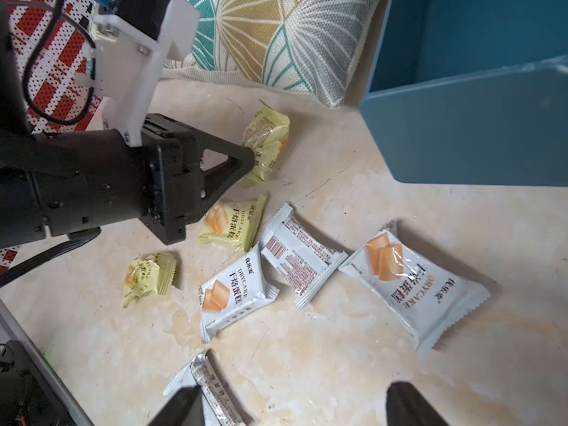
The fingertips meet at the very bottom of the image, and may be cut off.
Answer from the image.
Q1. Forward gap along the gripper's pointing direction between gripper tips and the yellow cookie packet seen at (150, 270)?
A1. Roughly 21.3 cm ahead of the tips.

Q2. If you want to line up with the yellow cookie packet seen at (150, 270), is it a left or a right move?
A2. I'm going with left.

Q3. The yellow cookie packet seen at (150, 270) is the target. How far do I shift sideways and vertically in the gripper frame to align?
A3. You'd move 15.0 cm left and 9.2 cm down.

